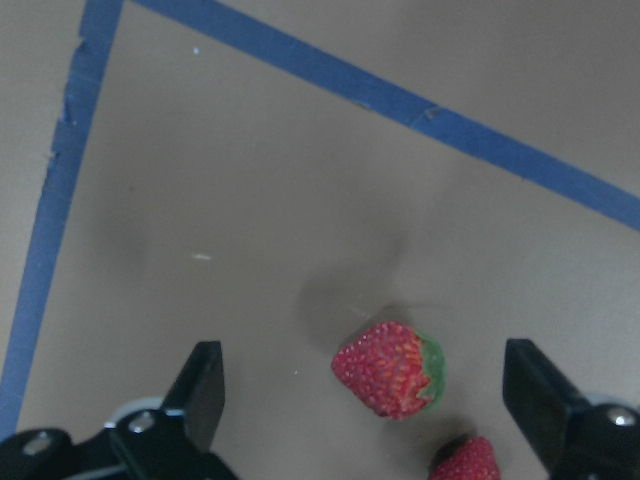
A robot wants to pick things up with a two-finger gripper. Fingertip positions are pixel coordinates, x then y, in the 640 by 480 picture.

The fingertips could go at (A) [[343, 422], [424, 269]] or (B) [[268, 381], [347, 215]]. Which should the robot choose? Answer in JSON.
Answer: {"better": "A", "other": "misses"}

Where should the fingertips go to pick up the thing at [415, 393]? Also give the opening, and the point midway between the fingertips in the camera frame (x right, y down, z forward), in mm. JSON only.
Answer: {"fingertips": [[361, 415], [416, 279]], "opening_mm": 61, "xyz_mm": [21, 41, 169]}

